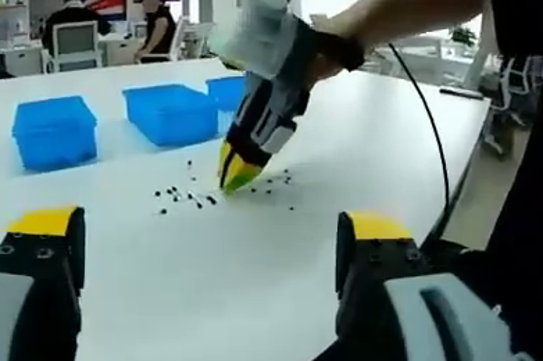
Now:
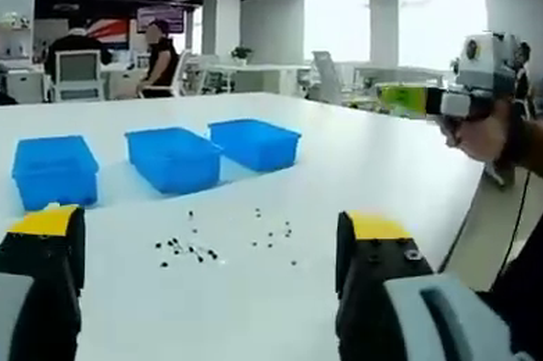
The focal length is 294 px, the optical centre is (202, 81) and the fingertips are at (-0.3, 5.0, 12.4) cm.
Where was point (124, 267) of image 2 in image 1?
[123, 217]
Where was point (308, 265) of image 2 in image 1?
[307, 211]
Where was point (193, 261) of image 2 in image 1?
[192, 208]
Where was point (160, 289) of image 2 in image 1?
[159, 239]
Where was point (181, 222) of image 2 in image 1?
[180, 172]
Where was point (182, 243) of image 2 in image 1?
[181, 191]
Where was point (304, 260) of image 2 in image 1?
[302, 206]
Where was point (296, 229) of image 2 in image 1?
[295, 177]
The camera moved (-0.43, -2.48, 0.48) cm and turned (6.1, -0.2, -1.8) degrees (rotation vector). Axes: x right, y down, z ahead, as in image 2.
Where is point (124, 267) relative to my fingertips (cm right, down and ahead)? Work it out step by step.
In image 1: (123, 217)
Lens distortion: too large to triangulate
Depth: about 23.6 cm
Right of the camera: about -7.6 cm
Down from the camera: about 18.0 cm
From the fingertips = (right, down, depth) - fingertips = (-7.6, 18.0, 23.6) - (-0.3, 5.0, 12.4) = (-7.3, 13.0, 11.2) cm
Between the fingers? no
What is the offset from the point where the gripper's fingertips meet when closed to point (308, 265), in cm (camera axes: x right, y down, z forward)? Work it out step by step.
In image 1: (307, 211)
Lens distortion: too large to triangulate
Depth: about 23.6 cm
Right of the camera: about 10.6 cm
Down from the camera: about 18.3 cm
From the fingertips = (right, down, depth) - fingertips = (10.6, 18.3, 23.6) - (-0.3, 5.0, 12.4) = (10.9, 13.3, 11.2) cm
Between the fingers? no
